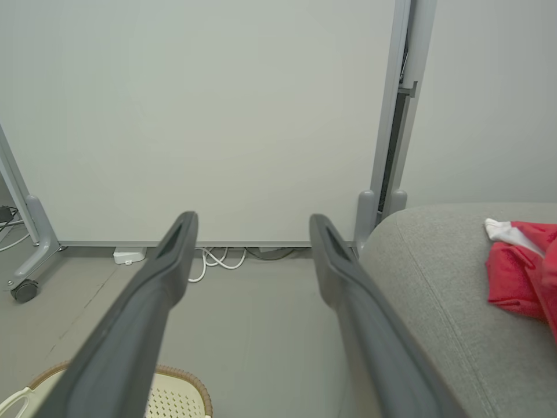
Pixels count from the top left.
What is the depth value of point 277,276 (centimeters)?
Somewhere near 82.3 cm.
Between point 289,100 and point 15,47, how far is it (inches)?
25.2 in
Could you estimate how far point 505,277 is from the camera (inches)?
Maybe 10.6 in.
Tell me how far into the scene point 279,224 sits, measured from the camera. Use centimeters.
80.8 cm from the camera.
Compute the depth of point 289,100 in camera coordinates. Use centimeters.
64.1 cm.
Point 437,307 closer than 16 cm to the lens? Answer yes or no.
No.
